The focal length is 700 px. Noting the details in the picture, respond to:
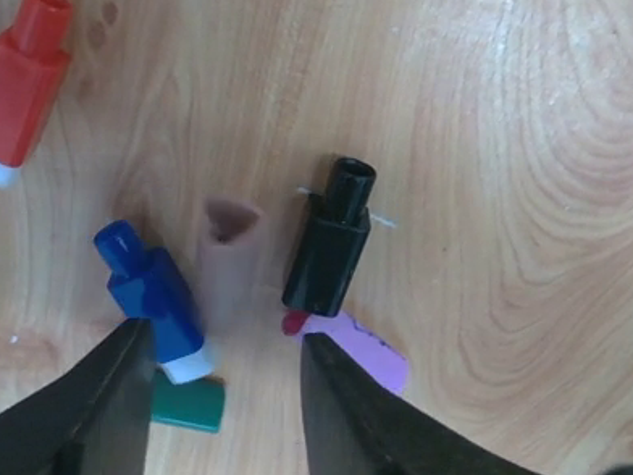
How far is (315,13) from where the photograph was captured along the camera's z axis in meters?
0.131

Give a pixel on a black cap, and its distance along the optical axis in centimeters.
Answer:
[328,236], 14.2 centimeters

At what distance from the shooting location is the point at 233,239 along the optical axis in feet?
0.511

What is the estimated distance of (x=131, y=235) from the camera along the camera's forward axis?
0.148m

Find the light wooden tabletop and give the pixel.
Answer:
[628, 84]

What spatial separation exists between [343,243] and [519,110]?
0.140ft

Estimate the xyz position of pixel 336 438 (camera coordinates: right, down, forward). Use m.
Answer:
(0.003, 0.028, 0.097)

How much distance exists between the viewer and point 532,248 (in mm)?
158

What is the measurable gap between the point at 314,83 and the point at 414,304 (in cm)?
5.8

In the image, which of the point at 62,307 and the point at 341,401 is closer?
the point at 341,401

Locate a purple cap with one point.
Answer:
[357, 348]

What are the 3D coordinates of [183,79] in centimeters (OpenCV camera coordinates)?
(-2.7, -3.1, 13.7)

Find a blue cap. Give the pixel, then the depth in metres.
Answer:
[152,298], 0.150 metres

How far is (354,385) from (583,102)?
74 millimetres

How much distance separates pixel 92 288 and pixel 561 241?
10.6 centimetres

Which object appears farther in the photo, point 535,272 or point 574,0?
point 535,272

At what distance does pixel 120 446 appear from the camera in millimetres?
102

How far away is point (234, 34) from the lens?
0.437 ft

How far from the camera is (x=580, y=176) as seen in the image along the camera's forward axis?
0.149m

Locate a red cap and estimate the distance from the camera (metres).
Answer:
[16,84], 0.125 metres

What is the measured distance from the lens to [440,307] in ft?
0.542
